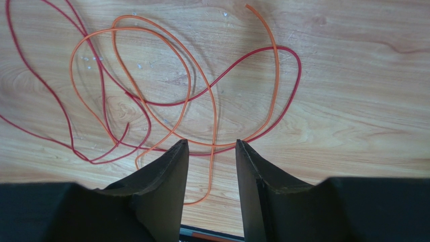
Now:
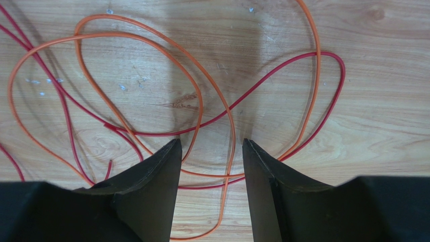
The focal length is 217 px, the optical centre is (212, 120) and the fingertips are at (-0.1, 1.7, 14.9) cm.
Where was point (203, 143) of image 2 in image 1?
[194, 115]
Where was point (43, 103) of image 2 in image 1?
[89, 74]
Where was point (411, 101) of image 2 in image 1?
[364, 94]
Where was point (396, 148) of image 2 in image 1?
[359, 138]
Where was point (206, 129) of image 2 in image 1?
[196, 104]
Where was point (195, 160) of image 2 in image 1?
[189, 129]
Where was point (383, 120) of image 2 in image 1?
[342, 110]
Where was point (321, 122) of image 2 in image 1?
[286, 106]
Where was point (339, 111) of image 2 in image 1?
[302, 98]
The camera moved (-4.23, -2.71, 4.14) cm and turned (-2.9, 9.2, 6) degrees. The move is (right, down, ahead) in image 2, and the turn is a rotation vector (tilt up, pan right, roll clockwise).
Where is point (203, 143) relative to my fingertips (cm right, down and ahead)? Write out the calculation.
Same point in image 1: (194, 115)
Lens distortion: small
With the camera's turn undone = (194, 115) rotated by (2.9, -9.2, -6) degrees = (157, 108)
Shift in x = 157 - 203 = -46 px
Pixels from centre = 157 - 212 = -55 px
Depth = (focal length * move right - pixels from centre * move ahead) / shift = (217 * (-4.23) - (-55) * 4.14) / (-46) = (-917.91 - (-227.7)) / (-46) = -690.21 / (-46) = 15.0 cm
Right of the camera = (x - centre x) * depth / focal length = (203 - 212) * 15.0 / 217 = -0.6 cm
Down from the camera = (y - centre y) * depth / focal length = (143 - 120) * 15.0 / 217 = 1.6 cm
From the fingertips = (right, down, depth) - fingertips = (-0.6, 1.6, 15.0) - (-0.1, 1.7, 14.9) = (-0.5, -0.1, 0.1) cm
Between the fingers? yes
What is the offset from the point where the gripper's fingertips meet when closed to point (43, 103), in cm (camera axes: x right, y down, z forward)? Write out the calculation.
Same point in image 1: (89, 74)
Lens distortion: small
With the camera's turn undone = (89, 74) rotated by (2.9, -9.2, -6) degrees = (31, 73)
Shift in y = 73 - 103 = -30 px
Pixels from centre = 73 - 120 = -47 px
Depth = (focal length * move down - pixels from centre * move ahead) / shift = (217 * (-2.71) - (-47) * 4.14) / (-30) = (-588.07 - (-194.58)) / (-30) = -393.49 / (-30) = 13.1 cm
Right of the camera = (x - centre x) * depth / focal length = (43 - 212) * 13.1 / 217 = -10.2 cm
Down from the camera = (y - centre y) * depth / focal length = (103 - 120) * 13.1 / 217 = -1.0 cm
From the fingertips = (right, down, depth) - fingertips = (-10.2, -1.0, 13.1) - (-0.1, 1.7, 14.9) = (-10.1, -2.7, -1.8) cm
Between the fingers? no
